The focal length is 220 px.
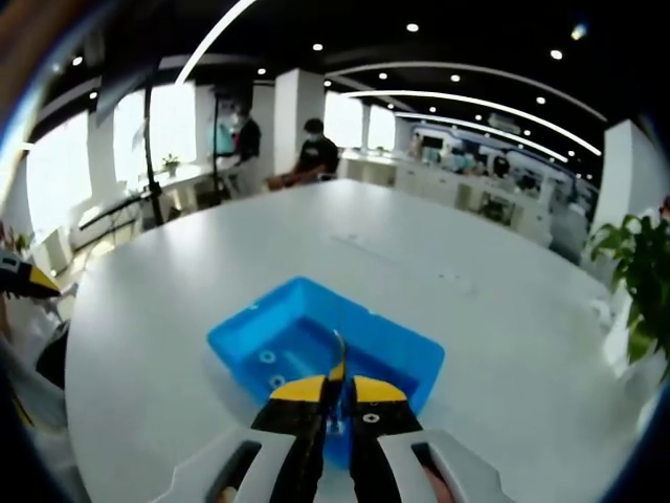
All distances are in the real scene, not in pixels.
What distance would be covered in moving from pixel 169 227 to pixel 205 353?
0.50 meters

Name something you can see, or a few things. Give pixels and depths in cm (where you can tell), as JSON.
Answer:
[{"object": "blue container", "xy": [305, 335], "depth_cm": 23.4}, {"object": "tweezers", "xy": [338, 373]}]

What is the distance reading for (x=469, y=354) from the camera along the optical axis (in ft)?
0.71

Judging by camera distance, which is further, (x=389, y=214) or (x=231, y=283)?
(x=389, y=214)

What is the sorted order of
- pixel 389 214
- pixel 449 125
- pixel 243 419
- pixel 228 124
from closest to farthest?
pixel 243 419 < pixel 389 214 < pixel 228 124 < pixel 449 125

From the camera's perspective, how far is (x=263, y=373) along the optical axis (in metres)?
0.19

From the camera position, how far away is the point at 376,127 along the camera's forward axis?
187.33 inches

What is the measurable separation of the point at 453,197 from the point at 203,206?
9.299 ft

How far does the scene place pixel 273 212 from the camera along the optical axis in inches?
23.23

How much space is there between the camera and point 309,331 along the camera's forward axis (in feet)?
0.78

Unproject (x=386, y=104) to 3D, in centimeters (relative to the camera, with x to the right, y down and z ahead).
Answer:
(124.7, -414.2, 440.9)

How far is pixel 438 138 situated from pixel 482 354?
4.87 metres

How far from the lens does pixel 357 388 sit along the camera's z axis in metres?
0.09

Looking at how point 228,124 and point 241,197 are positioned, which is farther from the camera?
point 241,197

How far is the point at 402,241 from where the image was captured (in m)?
0.47

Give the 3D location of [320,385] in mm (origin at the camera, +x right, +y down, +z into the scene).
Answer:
(-7, 52, 88)

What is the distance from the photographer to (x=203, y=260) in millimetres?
358

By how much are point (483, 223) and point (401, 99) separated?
5113 millimetres
